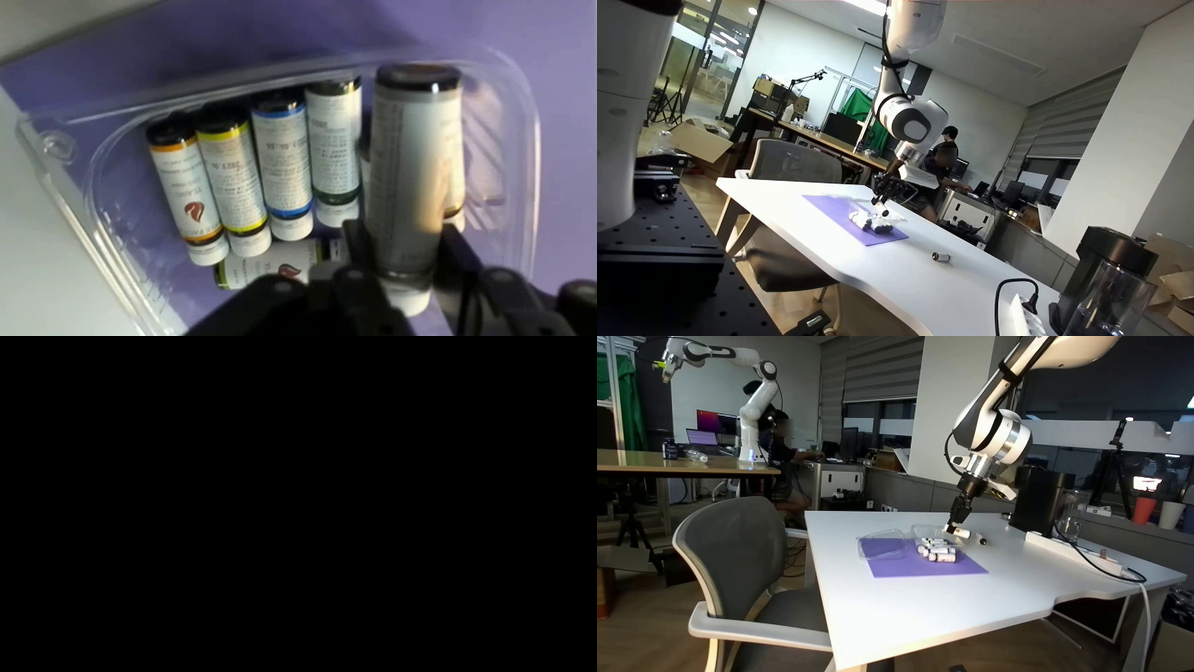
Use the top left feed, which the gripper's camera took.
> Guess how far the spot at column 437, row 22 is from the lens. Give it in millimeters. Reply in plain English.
The distance from the camera to the spot at column 437, row 22 is 216mm.
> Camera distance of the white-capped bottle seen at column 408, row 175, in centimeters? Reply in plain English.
From where the picture was taken, the white-capped bottle seen at column 408, row 175 is about 14.7cm away.
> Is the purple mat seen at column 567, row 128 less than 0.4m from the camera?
yes
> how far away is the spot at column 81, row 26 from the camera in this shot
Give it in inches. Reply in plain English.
The estimated depth of the spot at column 81, row 26 from the camera is 8.9in.
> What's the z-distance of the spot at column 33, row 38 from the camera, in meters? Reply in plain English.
Seen from the camera, the spot at column 33, row 38 lies at a depth of 0.231m.
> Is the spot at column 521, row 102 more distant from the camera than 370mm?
no
